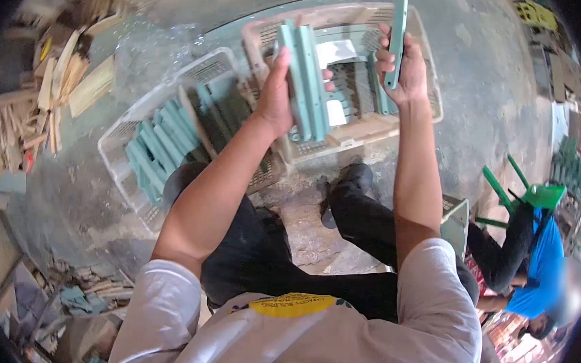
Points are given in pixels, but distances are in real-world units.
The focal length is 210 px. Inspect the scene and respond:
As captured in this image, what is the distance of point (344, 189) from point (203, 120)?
1.468 ft

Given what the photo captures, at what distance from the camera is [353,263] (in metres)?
0.88

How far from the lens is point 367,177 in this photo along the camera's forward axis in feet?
2.25

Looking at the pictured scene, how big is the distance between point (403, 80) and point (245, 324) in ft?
1.40

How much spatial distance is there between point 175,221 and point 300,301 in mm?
202

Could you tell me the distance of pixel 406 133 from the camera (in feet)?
1.03

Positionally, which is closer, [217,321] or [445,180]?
[217,321]

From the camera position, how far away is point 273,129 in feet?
1.04

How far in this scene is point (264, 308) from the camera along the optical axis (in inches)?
8.95

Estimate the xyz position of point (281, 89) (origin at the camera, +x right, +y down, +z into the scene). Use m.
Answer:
(-0.013, -0.131, 0.279)

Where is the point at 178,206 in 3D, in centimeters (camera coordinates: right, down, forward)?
(-15.6, 3.4, 26.0)

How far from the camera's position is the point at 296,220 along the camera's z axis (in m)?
0.75

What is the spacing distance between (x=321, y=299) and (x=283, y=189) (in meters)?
0.47

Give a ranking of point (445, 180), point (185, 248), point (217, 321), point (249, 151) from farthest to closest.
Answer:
point (445, 180), point (249, 151), point (185, 248), point (217, 321)

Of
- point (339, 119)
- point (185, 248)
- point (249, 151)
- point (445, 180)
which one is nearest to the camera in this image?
point (185, 248)

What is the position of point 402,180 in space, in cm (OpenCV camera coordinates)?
(19.4, -0.3, 32.4)

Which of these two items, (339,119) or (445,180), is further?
(445,180)

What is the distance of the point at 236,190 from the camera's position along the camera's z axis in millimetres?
307

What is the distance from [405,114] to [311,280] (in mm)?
392

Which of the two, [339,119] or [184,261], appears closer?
[184,261]

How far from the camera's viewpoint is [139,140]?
471 millimetres

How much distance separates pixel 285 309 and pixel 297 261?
0.62m

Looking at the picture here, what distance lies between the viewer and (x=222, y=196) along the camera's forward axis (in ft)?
0.95
